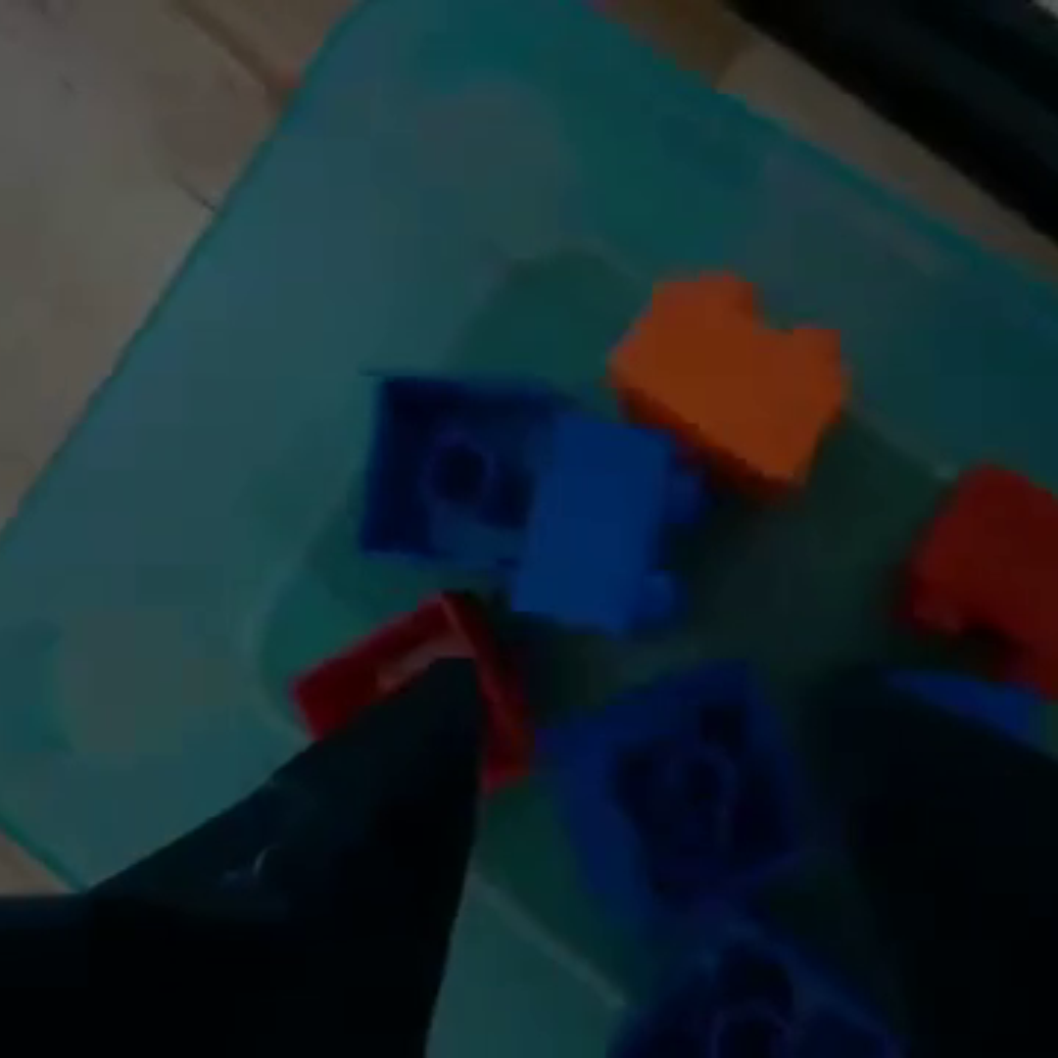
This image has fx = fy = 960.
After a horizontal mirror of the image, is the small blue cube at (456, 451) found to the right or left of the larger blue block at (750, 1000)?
right
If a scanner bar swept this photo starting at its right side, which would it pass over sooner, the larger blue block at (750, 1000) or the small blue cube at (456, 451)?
the larger blue block
